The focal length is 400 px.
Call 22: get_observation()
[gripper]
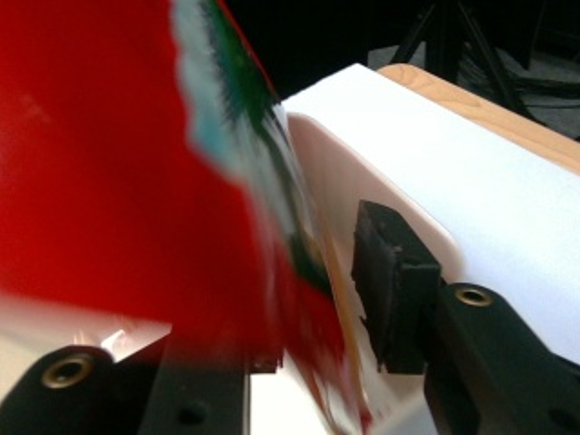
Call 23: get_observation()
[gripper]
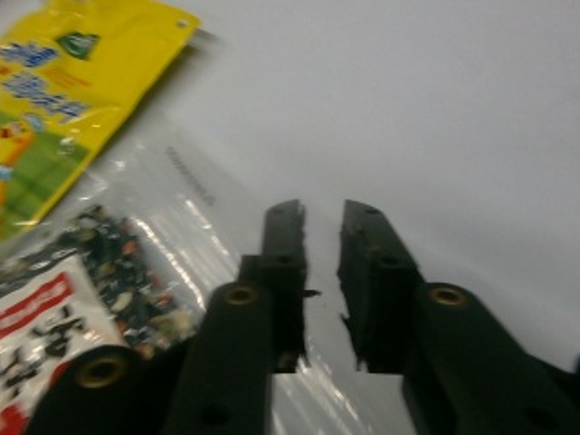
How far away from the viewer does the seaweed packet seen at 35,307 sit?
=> 157 mm
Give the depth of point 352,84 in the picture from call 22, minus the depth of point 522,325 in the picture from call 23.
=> 230 mm
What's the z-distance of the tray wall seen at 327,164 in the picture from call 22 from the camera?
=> 199 mm
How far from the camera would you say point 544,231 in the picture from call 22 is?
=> 234 mm
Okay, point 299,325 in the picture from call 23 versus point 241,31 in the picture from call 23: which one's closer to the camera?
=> point 299,325 in the picture from call 23
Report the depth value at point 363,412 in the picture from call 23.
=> 144 mm
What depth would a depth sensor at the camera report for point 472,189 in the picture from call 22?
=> 266 mm
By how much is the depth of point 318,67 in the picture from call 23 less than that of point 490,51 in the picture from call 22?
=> 950 mm
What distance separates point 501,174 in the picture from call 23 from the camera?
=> 181 mm
